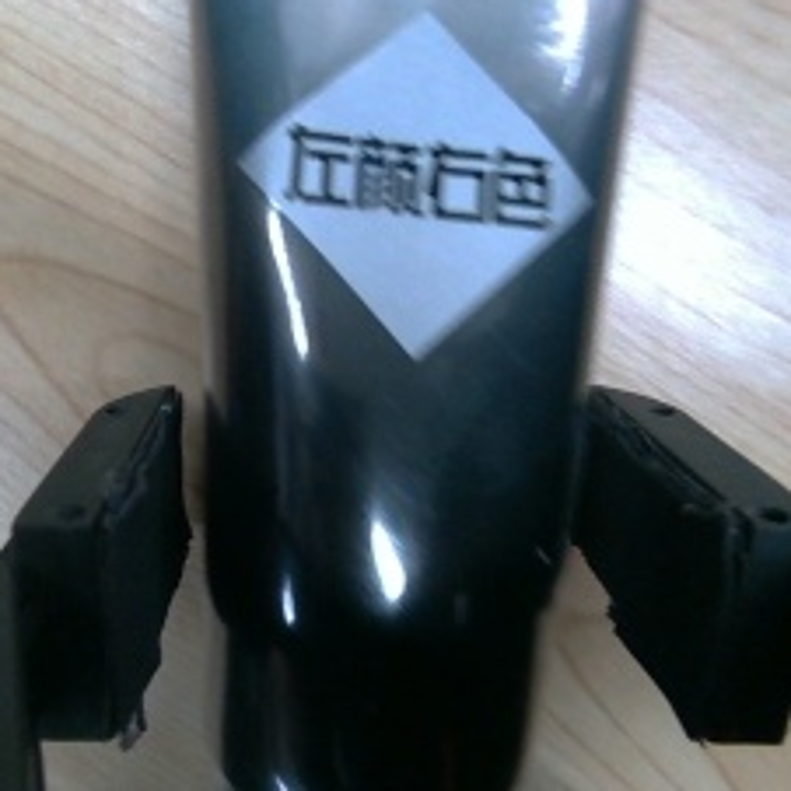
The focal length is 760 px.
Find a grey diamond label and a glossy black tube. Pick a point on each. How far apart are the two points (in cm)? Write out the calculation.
Grey diamond label: pixel (411, 169), depth: about 7.0 cm
Glossy black tube: pixel (414, 99), depth: about 6.9 cm
Offset in the image plane: about 0.6 cm
Depth offset = 7.0 - 6.9 = 0.1 cm
Total distance = sqrt(offset in the image plane^2 + depth offset^2) = sqrt(0.6^2 + 0.1^2) = 0.6 cm
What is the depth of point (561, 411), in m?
0.077
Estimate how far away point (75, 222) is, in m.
0.105
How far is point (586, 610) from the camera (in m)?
0.114
